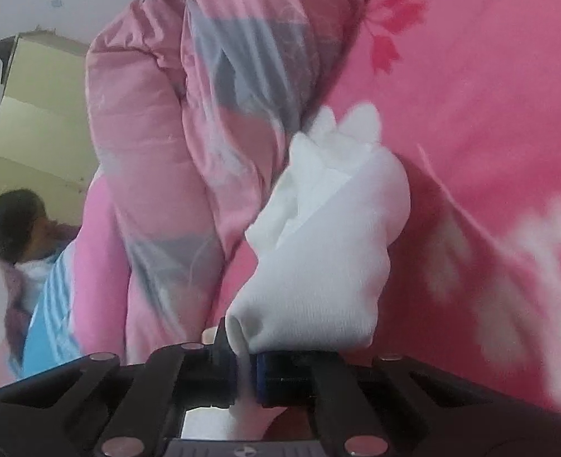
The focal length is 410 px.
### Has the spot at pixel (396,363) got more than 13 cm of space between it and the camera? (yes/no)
No

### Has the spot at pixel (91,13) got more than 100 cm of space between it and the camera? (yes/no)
Yes

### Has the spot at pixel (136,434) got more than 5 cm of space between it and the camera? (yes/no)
Yes

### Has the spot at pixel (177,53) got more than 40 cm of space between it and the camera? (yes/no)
Yes

